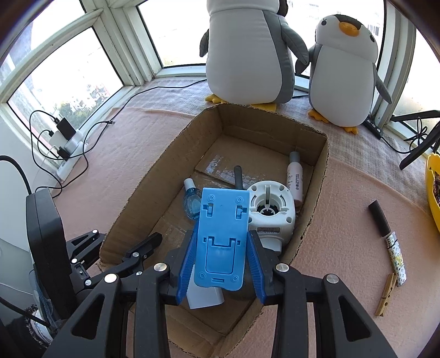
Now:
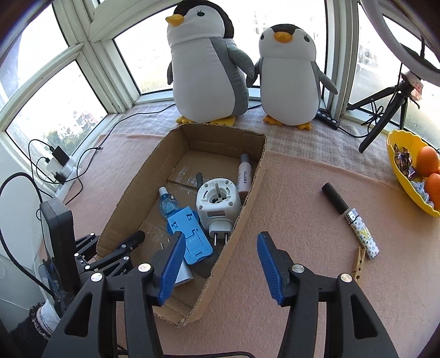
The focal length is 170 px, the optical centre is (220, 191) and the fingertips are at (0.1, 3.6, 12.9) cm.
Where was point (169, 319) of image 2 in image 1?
[195, 352]
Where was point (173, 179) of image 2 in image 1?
[201, 169]
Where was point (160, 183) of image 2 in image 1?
[185, 172]
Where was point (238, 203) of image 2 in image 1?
[295, 218]
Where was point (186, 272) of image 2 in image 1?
[219, 295]
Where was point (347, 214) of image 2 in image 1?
[388, 237]
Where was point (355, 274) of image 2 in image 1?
[384, 301]
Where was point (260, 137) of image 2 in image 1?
[320, 136]
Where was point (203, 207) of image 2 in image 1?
[253, 220]
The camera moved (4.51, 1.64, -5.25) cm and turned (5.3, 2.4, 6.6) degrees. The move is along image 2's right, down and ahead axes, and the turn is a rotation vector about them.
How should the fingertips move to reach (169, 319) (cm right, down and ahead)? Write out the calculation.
In image 1: (195, 352)
Lens distortion: too large to triangulate
Depth ≈ 12.9 cm
Right of the camera ≈ -5.2 cm
Down from the camera ≈ 12.8 cm
From the fingertips = (right, down, depth) - fingertips = (-5.2, 12.8, 12.9) - (0.1, 3.6, 12.9) = (-5.3, 9.2, 0.0) cm
If I closed now, would that point be between the fingertips? no
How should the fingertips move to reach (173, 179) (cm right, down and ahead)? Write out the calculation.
In image 1: (201, 169)
Lens distortion: too large to triangulate
Depth ≈ 29.4 cm
Right of the camera ≈ -8.5 cm
Down from the camera ≈ -2.2 cm
From the fingertips = (right, down, depth) - fingertips = (-8.5, -2.2, 29.4) - (0.1, 3.6, 12.9) = (-8.6, -5.8, 16.5) cm
If I closed now, would that point be between the fingertips? no
